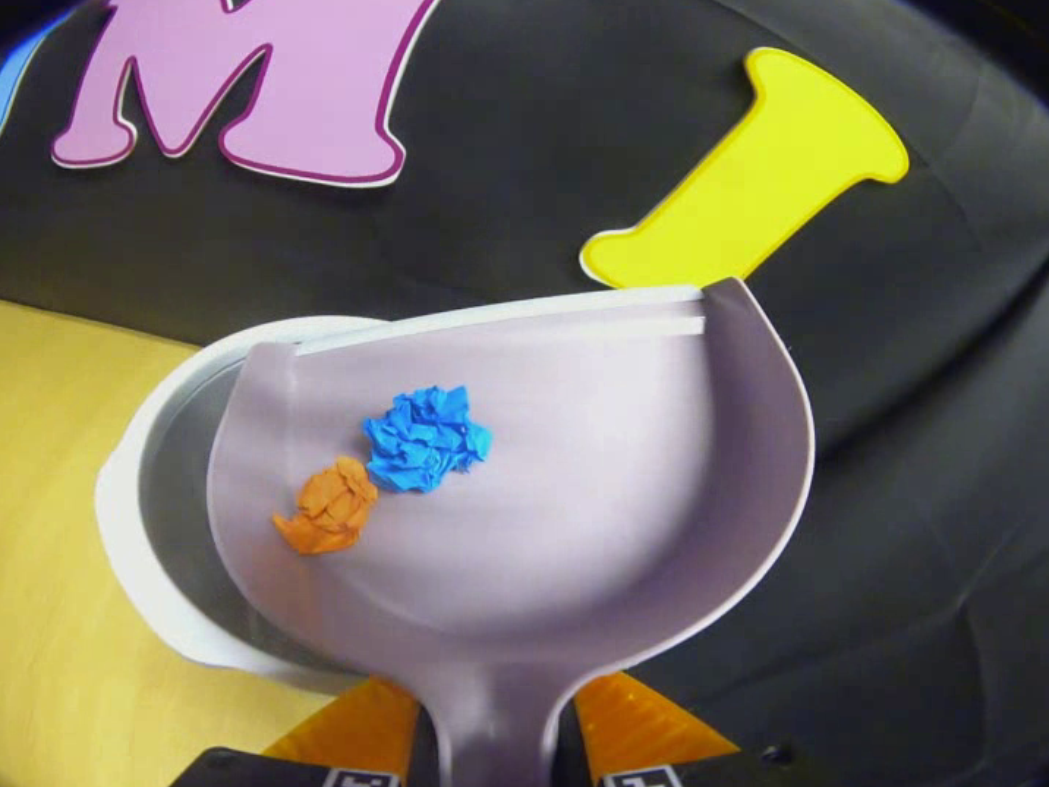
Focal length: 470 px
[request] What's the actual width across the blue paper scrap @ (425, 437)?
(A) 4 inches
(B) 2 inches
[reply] (B)
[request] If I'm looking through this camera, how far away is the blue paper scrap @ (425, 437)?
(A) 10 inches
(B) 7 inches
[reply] (B)
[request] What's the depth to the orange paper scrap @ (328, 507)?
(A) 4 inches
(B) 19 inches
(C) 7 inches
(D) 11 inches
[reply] (C)
